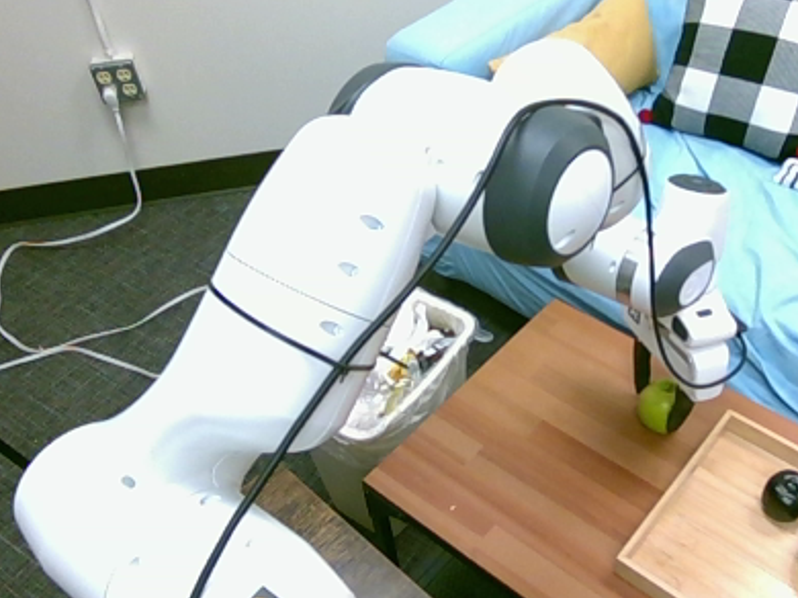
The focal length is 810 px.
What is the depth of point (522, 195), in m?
0.494
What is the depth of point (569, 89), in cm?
58.2
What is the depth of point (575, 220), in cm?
50.4
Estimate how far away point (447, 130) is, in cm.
52.3
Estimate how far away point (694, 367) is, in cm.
96.3
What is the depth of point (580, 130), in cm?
50.5
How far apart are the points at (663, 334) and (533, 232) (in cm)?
57.6
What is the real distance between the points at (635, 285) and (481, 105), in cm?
40.0
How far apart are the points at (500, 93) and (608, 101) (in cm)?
9.9
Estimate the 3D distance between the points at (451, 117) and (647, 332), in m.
0.616
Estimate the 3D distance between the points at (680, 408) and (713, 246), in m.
0.244
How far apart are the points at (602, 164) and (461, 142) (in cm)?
9.1
